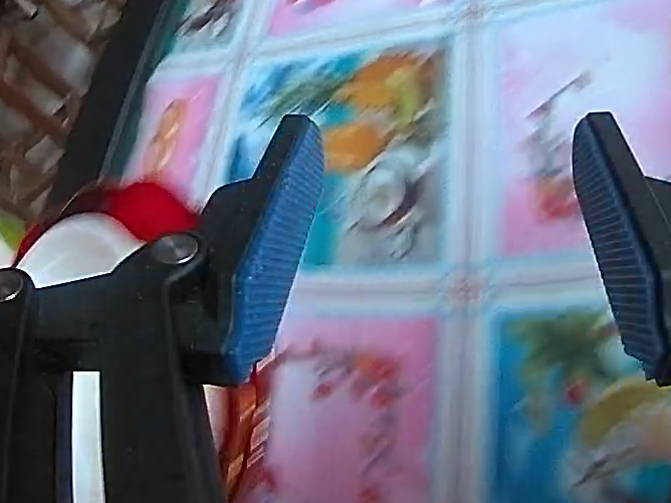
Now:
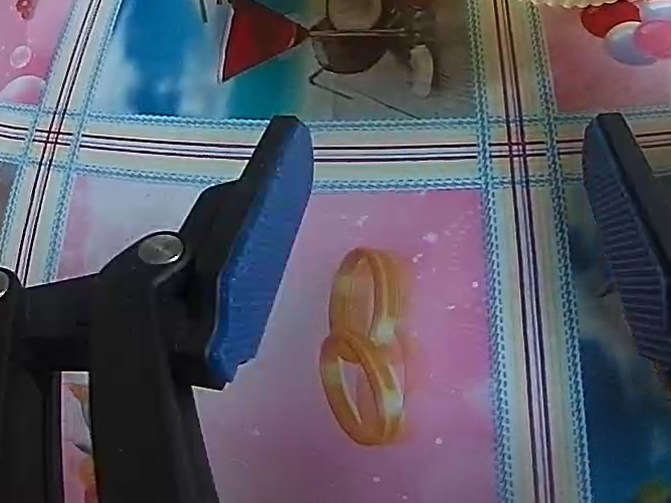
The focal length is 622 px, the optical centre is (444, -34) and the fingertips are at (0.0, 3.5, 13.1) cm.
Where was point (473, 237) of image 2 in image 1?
out of view
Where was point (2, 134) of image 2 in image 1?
[432, 23]
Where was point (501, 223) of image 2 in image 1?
out of view
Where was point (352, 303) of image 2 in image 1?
out of view
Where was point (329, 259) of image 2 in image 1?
[666, 18]
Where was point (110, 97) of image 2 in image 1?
out of view
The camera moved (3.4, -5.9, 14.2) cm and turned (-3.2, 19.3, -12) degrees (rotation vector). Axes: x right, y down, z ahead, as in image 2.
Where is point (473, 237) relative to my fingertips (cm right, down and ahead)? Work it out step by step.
In image 1: out of view, so can't triangulate
Depth by eye ≈ 15.6 cm
Right of the camera ≈ 0.8 cm
Down from the camera ≈ 7.3 cm
From the fingertips = (right, down, depth) - fingertips = (0.8, 7.3, 15.6) - (0.0, 3.5, 13.1) = (0.8, 3.8, 2.5) cm
Between the fingers? no
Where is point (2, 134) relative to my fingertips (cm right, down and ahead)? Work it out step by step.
In image 1: (432, 23)
Lens distortion: too large to triangulate
Depth by eye ≈ 16.8 cm
Right of the camera ≈ -15.2 cm
Down from the camera ≈ 5.7 cm
From the fingertips = (right, down, depth) - fingertips = (-15.2, 5.7, 16.8) - (0.0, 3.5, 13.1) = (-15.2, 2.2, 3.7) cm
Between the fingers? no
